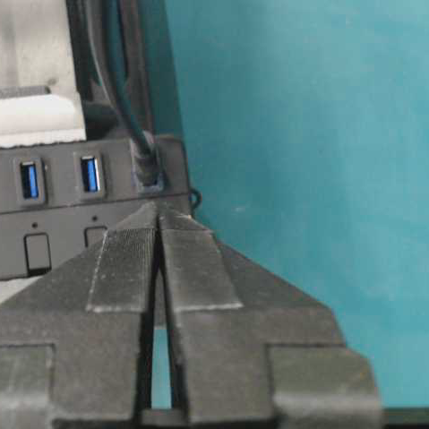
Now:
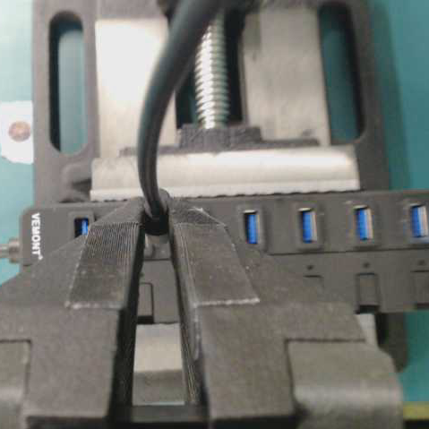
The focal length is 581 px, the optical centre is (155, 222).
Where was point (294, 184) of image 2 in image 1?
[16, 137]
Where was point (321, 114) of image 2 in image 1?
[67, 60]
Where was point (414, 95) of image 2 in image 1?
[184, 37]
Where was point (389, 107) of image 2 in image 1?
[158, 50]
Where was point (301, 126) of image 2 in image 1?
[45, 75]
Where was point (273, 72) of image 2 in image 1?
[14, 17]
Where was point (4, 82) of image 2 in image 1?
out of view
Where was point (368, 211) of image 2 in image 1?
[96, 162]
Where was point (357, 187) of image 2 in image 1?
[84, 137]
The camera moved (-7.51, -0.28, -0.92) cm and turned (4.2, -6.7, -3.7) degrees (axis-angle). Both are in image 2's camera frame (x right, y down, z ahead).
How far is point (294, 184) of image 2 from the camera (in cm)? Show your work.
Same point in image 1: (16, 137)
Lens distortion: small
Corrected for the turn = (16, 137) rotated by (-4.2, 6.7, 3.7) degrees = (91, 175)
Parallax in x = 91 - 294 = -203 px
Pixels from centre = 91 - 155 = -64 px
Depth = (focal length · move right - pixels from centre · move ahead) / parallax = (581 · (-7.51) - (-64) · (-0.92)) / (-203) = (-4363.31 - 58.88) / (-203) = -4422.19 / (-203) = 21.8 cm
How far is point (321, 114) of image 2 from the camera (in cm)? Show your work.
Same point in image 1: (67, 60)
Lens distortion: small
Corrected for the turn = (67, 60) rotated by (-4.2, 6.7, 3.7) degrees = (145, 103)
Parallax in x = 145 - 321 = -176 px
Pixels from centre = 145 - 155 = -10 px
Depth = (focal length · move right - pixels from centre · move ahead) / parallax = (581 · (-7.51) - (-10) · (-0.92)) / (-176) = (-4363.31 - 9.2) / (-176) = -4372.51 / (-176) = 24.8 cm
